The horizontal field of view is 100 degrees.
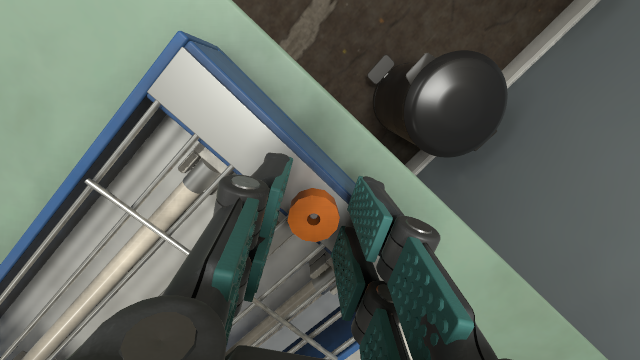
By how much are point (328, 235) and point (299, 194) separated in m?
0.026

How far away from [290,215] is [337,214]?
23 mm

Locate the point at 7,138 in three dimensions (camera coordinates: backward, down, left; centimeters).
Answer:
(-19.1, -3.0, 22.2)

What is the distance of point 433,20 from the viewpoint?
0.901 meters

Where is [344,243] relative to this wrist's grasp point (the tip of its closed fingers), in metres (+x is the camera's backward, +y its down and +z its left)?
(-0.007, 0.010, -0.015)

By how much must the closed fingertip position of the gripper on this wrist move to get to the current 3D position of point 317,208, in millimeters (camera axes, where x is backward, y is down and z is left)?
(-4, -8, -2)

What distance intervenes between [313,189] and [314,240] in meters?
0.026

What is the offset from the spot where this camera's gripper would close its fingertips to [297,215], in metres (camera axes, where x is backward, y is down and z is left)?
(-0.005, -0.004, 0.008)

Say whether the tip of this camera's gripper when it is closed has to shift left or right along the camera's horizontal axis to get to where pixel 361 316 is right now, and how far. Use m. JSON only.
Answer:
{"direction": "right", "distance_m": 0.019}

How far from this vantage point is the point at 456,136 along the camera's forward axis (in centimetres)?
64.4

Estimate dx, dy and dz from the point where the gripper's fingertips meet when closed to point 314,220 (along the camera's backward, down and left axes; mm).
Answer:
(-12, -1, 0)

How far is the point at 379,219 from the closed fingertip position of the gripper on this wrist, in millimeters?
38

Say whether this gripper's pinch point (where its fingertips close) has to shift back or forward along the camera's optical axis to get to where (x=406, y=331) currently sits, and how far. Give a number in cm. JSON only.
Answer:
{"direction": "back", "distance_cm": 5.6}

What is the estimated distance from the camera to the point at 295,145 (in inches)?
5.58

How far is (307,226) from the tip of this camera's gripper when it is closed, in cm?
0.8

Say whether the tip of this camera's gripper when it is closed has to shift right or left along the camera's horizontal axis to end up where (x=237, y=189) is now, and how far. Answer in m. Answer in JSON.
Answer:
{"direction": "left", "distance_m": 0.021}

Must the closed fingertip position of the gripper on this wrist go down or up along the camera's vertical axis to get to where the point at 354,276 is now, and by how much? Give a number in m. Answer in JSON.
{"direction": "down", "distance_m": 0.018}

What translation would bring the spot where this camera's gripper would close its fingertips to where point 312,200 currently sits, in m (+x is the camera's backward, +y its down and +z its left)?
(-0.003, -0.012, 0.001)

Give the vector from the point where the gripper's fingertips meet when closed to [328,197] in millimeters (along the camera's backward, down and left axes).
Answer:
(-6, -13, -7)

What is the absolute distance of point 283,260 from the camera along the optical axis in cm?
21.5
